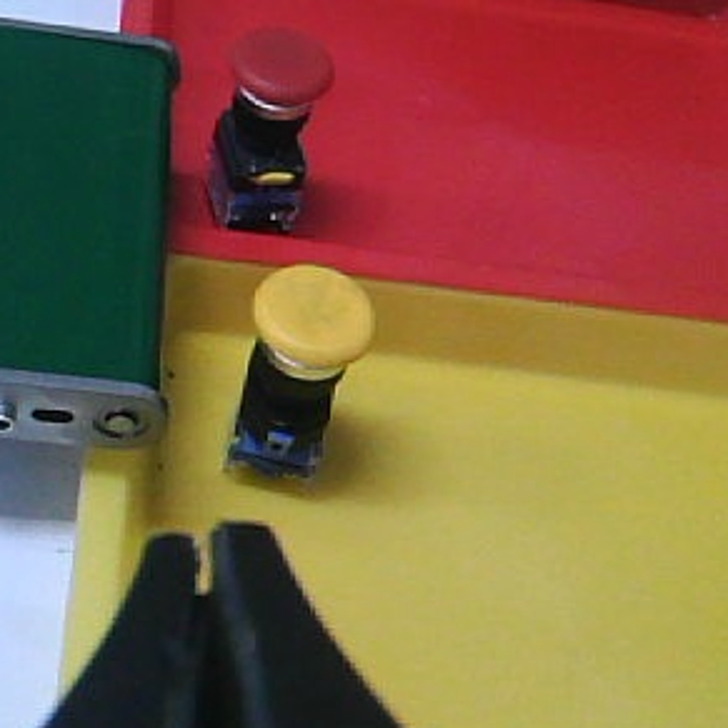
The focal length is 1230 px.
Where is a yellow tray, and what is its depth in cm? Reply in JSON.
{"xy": [674, 576], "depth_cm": 41.3}
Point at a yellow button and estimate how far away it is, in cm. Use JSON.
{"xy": [311, 308], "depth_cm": 36.5}
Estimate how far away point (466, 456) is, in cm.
43.3
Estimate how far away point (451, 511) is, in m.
0.42
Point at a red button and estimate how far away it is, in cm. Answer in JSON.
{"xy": [278, 63], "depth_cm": 43.6}
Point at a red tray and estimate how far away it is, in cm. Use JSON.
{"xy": [584, 113], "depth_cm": 56.7}
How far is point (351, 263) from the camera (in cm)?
44.1
